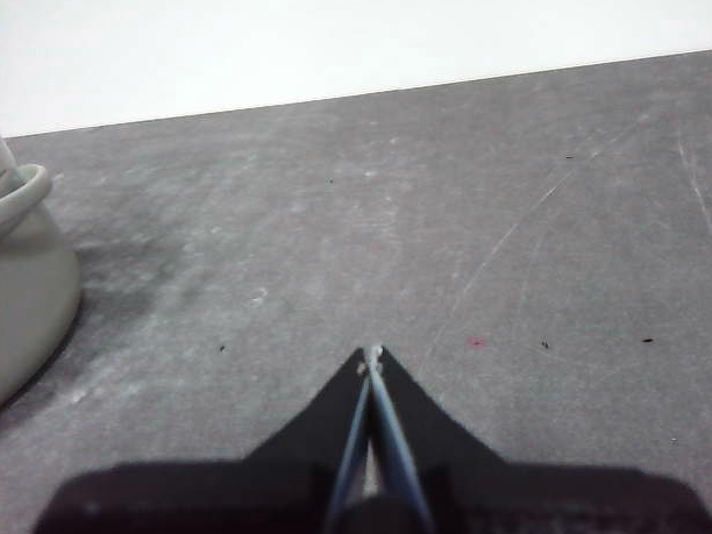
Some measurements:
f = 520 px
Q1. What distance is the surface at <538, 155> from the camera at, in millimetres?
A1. Somewhere near 487 millimetres.

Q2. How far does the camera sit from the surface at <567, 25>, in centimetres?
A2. The surface at <567, 25> sits about 66.6 centimetres away.

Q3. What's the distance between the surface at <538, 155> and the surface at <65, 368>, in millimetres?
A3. About 420 millimetres.

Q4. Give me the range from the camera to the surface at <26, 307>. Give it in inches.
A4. I'd estimate 12.3 inches.

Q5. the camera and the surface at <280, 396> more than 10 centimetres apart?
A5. Yes.

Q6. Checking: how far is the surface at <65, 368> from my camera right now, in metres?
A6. 0.347 metres from the camera.

